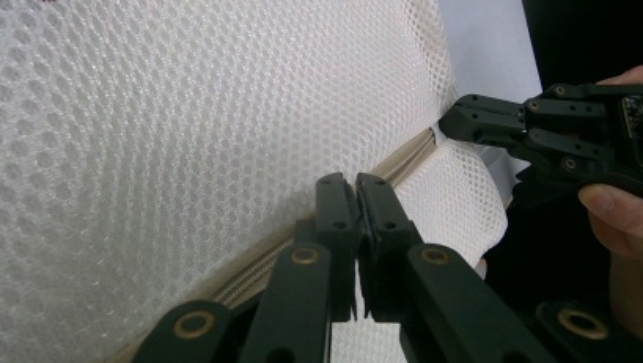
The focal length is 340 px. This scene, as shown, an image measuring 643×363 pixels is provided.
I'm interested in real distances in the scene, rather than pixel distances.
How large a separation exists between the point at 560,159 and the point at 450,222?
7.3cm

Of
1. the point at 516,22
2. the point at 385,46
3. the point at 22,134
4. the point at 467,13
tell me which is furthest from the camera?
the point at 516,22

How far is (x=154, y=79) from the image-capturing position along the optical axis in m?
0.089

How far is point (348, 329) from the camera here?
0.384 ft

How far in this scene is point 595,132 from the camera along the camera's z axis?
7.77 inches

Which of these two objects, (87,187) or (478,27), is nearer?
(87,187)

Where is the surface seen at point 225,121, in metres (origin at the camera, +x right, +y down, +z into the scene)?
(-0.029, -0.018, 0.103)

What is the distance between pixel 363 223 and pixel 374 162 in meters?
0.065

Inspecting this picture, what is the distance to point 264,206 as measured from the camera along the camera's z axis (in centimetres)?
10.9

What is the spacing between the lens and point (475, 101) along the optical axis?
188 mm

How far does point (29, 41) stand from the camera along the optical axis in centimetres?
7.2

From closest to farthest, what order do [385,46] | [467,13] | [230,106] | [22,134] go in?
[22,134] → [230,106] → [385,46] → [467,13]

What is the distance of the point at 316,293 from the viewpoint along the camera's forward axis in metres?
0.060

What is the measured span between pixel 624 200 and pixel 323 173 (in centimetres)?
17.4

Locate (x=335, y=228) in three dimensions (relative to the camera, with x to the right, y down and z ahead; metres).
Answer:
(0.003, 0.011, 0.079)

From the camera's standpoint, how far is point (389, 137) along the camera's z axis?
0.525ft

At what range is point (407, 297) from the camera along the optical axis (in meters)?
0.075

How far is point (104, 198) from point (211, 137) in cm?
3.3

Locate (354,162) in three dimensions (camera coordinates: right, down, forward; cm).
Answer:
(1.4, -0.8, 14.1)

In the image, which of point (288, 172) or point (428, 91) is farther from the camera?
point (428, 91)

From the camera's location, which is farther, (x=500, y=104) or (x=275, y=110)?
(x=500, y=104)

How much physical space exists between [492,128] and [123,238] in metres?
0.182
